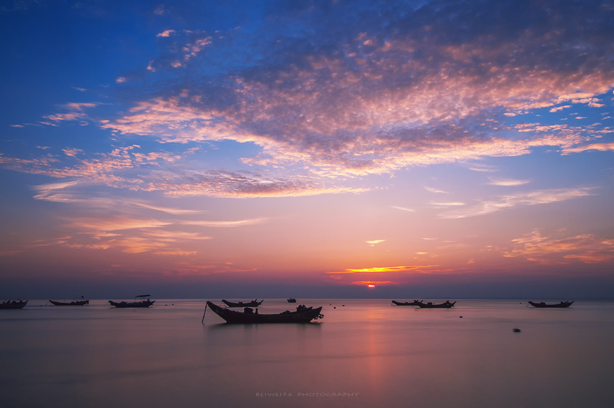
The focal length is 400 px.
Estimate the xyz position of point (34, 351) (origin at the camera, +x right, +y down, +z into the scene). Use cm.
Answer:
(-1285, 697, 1888)

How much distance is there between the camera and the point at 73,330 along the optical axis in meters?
29.0

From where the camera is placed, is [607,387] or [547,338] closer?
[607,387]

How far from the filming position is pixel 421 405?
10.4m

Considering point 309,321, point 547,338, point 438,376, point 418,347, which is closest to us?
point 438,376

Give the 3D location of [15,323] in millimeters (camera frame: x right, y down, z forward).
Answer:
(-26187, 10747, 35969)

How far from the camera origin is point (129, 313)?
57000mm

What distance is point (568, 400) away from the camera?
433 inches

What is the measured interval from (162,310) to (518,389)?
214 feet

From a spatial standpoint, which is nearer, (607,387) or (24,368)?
(607,387)

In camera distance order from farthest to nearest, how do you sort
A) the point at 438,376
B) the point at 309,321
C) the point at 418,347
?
the point at 309,321
the point at 418,347
the point at 438,376

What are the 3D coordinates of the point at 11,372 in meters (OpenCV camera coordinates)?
(-10.33, 5.87, 13.96)

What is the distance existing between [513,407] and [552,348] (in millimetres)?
12809

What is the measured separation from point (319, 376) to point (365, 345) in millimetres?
9163

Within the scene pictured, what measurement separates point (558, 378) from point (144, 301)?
71454mm

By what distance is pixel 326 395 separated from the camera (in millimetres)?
11016

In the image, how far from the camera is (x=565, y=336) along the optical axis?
26422mm

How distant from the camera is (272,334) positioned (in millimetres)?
26422

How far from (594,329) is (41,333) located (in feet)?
136

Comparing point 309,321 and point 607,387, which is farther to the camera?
point 309,321

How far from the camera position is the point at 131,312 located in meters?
60.4

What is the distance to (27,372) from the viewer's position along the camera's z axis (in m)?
13.9

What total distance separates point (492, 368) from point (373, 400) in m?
6.67
